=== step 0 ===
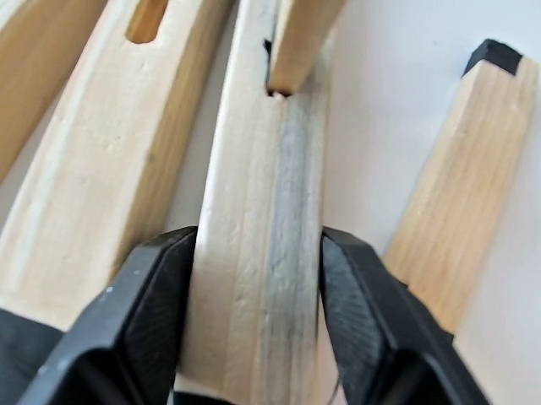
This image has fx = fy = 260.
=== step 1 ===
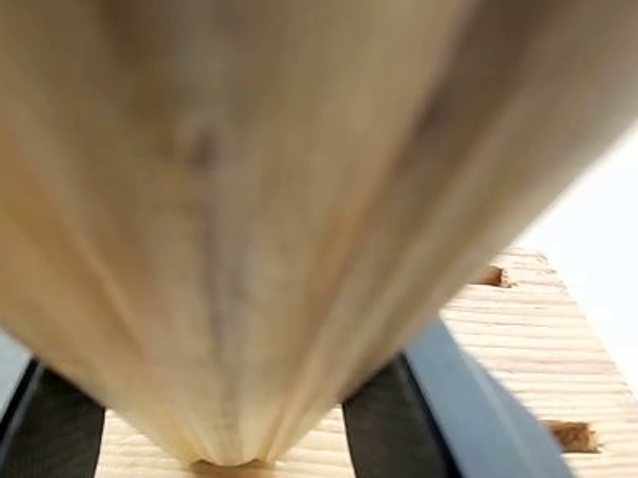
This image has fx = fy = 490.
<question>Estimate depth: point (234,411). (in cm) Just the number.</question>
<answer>7.3</answer>
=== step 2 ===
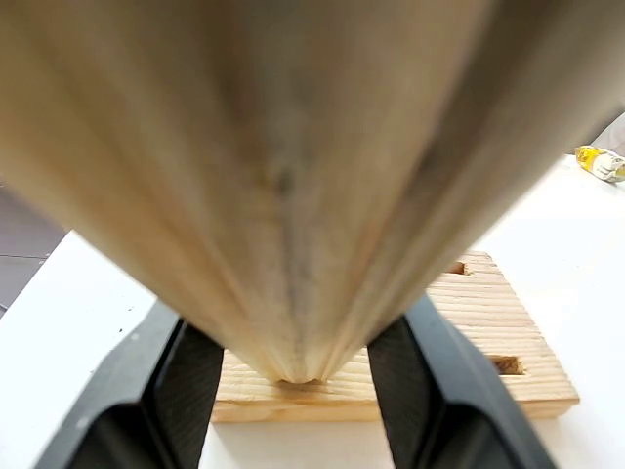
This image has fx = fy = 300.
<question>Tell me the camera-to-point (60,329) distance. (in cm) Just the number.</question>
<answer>18.6</answer>
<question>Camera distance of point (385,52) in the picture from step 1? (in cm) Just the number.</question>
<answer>4.0</answer>
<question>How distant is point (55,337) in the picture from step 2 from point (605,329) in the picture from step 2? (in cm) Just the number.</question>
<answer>39.9</answer>
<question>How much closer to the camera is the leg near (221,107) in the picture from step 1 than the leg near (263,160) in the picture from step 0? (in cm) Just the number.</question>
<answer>4.4</answer>
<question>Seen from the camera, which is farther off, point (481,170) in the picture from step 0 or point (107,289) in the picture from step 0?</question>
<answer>point (481,170) in the picture from step 0</answer>
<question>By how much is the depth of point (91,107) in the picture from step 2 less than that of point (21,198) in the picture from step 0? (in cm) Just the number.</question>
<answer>4.6</answer>
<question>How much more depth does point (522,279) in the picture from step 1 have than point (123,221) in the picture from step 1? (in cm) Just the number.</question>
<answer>15.2</answer>
